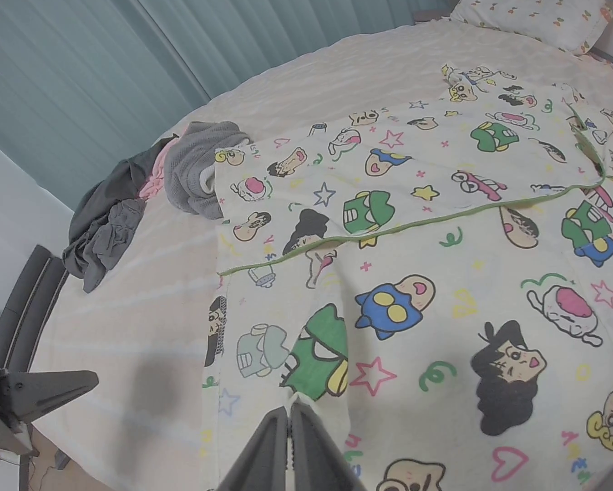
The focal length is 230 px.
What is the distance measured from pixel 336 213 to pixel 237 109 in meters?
0.68

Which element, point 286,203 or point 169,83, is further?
point 169,83

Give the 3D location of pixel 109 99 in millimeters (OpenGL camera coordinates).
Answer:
(-1210, 1001, -1107)

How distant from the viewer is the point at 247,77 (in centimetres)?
124.9

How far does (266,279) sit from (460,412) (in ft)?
0.58

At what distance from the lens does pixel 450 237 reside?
16.4cm

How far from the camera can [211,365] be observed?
6.79 inches

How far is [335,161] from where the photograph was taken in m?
0.27

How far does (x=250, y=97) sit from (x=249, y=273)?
2.493ft

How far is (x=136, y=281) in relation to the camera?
31.2 centimetres

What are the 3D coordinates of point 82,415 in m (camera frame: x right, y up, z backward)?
(-0.311, -0.222, -0.182)

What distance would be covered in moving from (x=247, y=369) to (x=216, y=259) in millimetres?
142

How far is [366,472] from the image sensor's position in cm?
9.2

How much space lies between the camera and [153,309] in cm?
25.2

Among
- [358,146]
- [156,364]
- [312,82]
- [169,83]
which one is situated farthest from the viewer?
[169,83]

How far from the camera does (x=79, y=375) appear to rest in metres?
0.11

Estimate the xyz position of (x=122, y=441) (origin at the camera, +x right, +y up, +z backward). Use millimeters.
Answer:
(-193, -199, -147)

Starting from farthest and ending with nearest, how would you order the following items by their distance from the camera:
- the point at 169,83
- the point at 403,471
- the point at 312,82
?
the point at 169,83, the point at 312,82, the point at 403,471

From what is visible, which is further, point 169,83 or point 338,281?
point 169,83

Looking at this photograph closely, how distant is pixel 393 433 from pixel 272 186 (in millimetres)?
269

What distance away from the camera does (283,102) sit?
54.0 cm

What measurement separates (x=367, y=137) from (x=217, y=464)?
0.35 meters

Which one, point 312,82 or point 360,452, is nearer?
point 360,452
